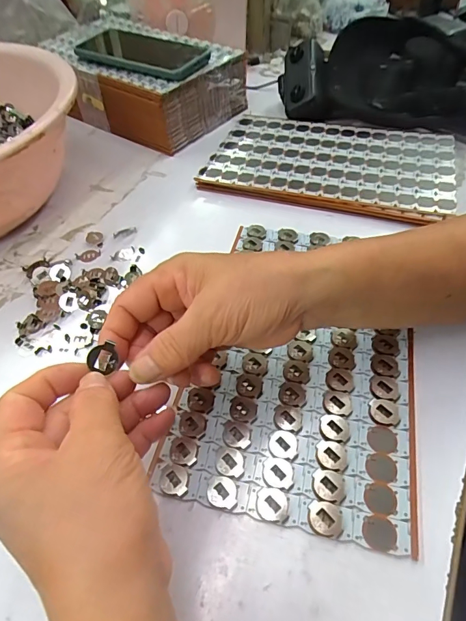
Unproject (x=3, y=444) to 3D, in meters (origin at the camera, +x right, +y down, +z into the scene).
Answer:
(-0.098, 0.057, 0.175)

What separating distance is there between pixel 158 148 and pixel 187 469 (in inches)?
15.47

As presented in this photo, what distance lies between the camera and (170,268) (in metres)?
0.237

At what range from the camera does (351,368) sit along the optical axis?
0.962 feet

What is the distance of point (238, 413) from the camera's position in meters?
0.277

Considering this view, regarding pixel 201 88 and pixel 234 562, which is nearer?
pixel 234 562

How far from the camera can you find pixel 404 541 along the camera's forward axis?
22.5 centimetres

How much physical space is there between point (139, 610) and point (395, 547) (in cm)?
14.5

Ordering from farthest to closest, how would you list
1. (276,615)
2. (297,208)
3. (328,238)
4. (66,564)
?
(297,208)
(328,238)
(276,615)
(66,564)

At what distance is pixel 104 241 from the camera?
40.2 centimetres

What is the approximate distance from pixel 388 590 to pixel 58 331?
28.4cm

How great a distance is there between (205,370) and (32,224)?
0.287m

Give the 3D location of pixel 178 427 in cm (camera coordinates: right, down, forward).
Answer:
(-3.6, 7.8, 27.2)

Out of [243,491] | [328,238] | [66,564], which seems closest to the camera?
[66,564]

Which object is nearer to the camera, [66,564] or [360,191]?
[66,564]

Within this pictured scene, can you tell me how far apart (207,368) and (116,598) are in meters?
0.130

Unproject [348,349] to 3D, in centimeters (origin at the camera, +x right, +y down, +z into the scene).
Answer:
(8.5, 2.9, 30.3)

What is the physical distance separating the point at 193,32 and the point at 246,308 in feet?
2.149

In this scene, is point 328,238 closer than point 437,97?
Yes

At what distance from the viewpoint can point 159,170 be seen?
19.07 inches

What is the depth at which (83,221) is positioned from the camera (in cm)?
42.9

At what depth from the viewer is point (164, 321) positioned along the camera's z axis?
25.9cm

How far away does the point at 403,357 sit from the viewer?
0.977ft
